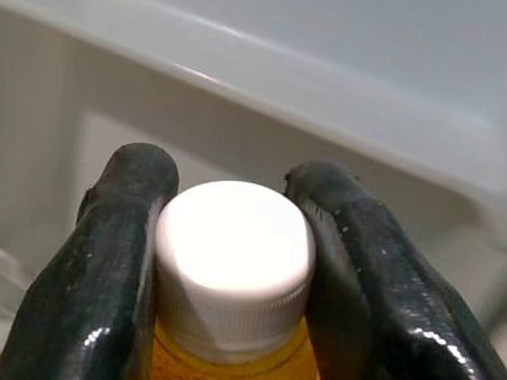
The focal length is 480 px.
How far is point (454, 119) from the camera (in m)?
0.226
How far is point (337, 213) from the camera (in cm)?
7.4
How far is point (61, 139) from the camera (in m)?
0.378
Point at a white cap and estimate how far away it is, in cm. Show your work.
Position in the image: (235, 242)
Endpoints: (234, 181), (234, 362)
Apparent span = 362 - 181 = 181 px
True span: about 3.1 cm
Depth = focal length * true span / apparent span = 480 * 3.1 / 181 = 8.2 cm
